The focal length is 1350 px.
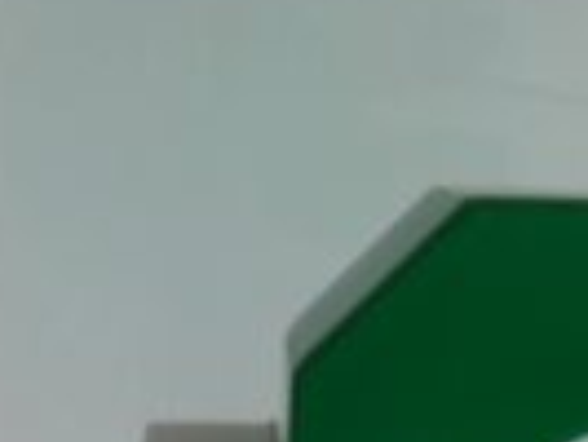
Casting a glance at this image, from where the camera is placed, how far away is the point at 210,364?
0.371 m

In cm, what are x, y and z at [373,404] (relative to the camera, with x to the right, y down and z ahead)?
(0.6, 1.4, 10.8)

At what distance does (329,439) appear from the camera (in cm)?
10.8

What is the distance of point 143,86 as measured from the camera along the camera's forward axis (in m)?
0.361

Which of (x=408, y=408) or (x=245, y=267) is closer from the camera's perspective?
(x=408, y=408)

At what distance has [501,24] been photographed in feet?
1.190

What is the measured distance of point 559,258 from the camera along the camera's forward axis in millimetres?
107

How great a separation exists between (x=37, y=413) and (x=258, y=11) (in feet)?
0.407

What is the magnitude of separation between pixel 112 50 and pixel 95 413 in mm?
98

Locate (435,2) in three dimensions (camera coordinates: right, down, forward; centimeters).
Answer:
(3.8, -5.9, 36.1)

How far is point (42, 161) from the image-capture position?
14.29 inches

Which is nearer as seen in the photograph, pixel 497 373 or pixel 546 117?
pixel 497 373

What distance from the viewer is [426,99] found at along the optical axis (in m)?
0.364

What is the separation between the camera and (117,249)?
1.202 ft

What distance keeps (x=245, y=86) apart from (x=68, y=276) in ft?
0.230

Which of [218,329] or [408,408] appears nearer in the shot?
[408,408]

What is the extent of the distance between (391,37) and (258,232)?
64 mm

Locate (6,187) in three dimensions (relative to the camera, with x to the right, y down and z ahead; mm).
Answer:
(-77, -9, 363)

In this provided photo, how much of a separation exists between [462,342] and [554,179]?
0.878 ft

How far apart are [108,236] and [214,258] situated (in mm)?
29

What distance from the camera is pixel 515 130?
0.366 m
